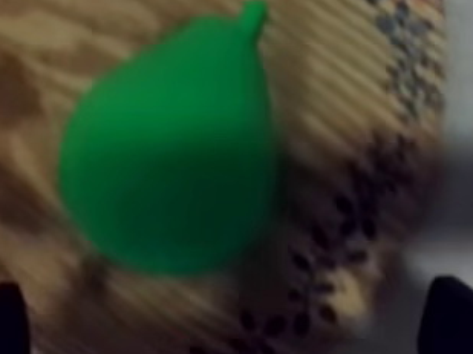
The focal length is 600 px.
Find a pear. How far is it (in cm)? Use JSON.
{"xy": [166, 163], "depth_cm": 16.7}
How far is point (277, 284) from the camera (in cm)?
21.6
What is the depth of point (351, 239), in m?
0.208
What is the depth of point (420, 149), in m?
0.199
